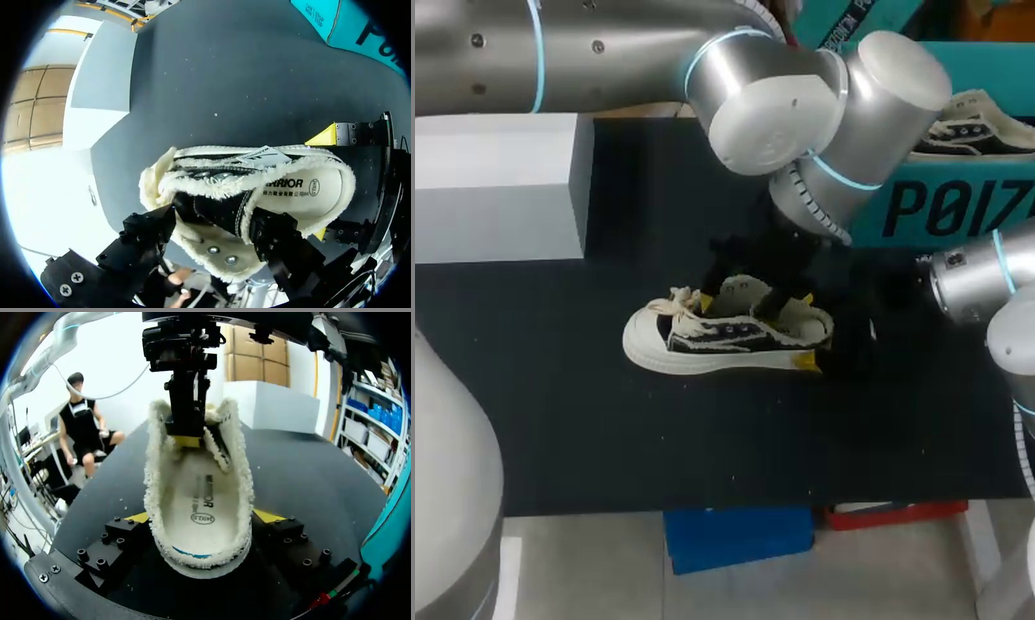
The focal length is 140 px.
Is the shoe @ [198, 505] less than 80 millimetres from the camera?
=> nope
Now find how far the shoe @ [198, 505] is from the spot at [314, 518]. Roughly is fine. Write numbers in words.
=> one hundred thirty-six millimetres
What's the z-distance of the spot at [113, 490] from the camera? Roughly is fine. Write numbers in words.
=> one hundred fifty-three millimetres
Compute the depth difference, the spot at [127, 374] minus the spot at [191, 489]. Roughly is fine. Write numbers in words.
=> one thousand forty-one millimetres
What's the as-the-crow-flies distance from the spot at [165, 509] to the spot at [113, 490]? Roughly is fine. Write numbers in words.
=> one hundred nine millimetres
